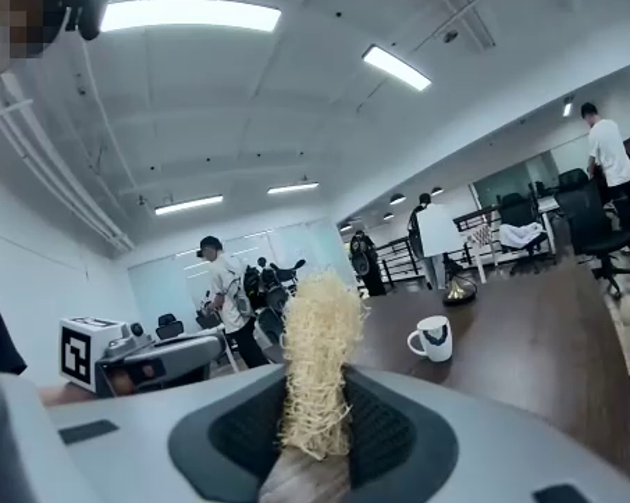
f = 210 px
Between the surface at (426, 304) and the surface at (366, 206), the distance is 486 centimetres.
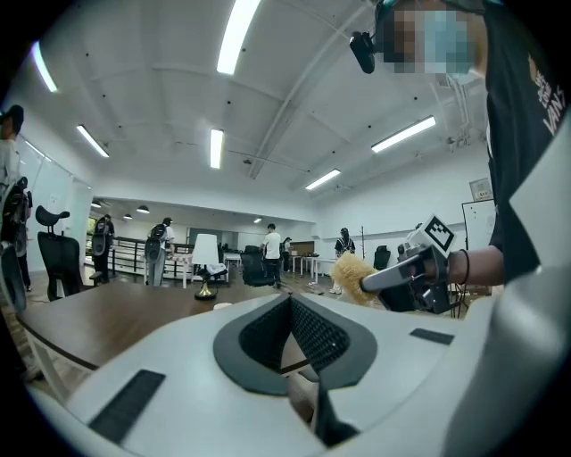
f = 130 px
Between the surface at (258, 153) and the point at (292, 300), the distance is 384 centimetres.
